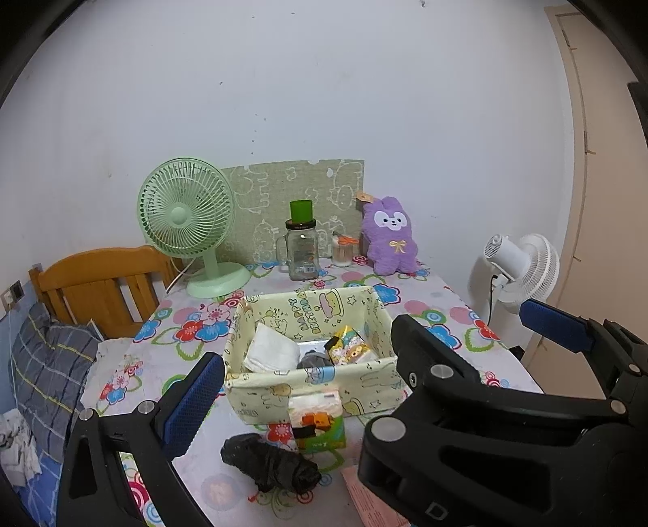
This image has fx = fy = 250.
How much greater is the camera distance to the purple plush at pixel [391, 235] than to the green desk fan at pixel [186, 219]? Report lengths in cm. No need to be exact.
around 19 centimeters

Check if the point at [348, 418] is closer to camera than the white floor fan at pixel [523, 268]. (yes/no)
yes

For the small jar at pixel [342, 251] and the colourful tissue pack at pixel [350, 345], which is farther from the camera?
the small jar

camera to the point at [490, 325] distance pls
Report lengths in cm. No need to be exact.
around 102 centimeters

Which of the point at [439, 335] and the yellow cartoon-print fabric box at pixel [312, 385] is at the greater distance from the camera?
the point at [439, 335]

